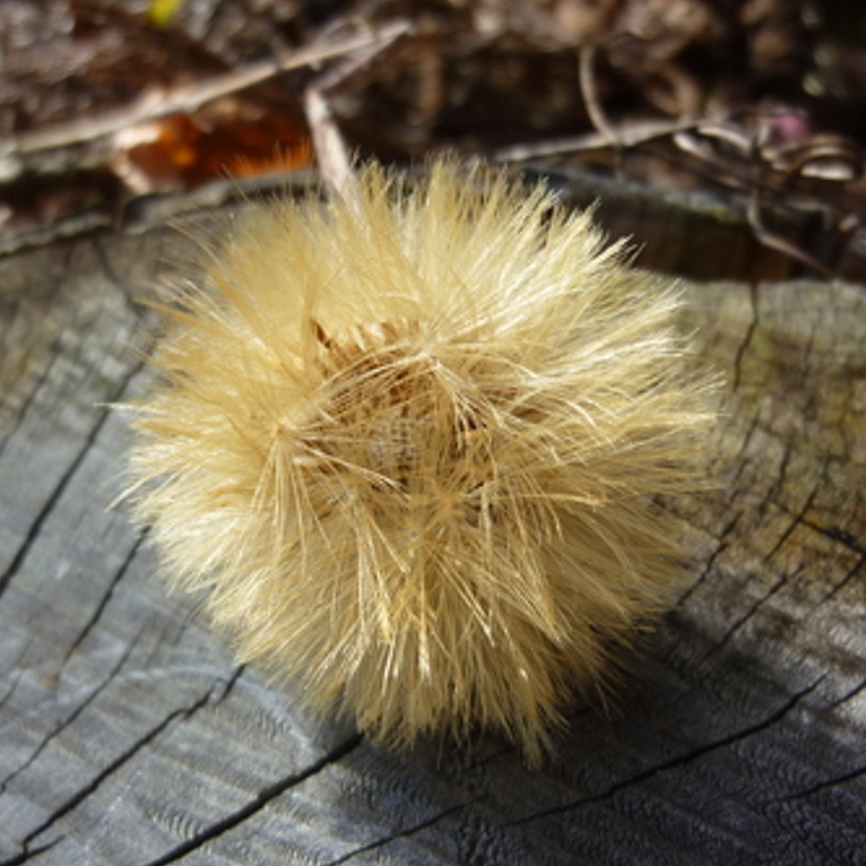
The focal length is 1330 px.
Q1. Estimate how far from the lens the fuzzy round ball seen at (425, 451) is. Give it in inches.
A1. 3.6 inches.

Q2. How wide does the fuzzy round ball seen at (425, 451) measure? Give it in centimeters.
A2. 4.1 centimeters.

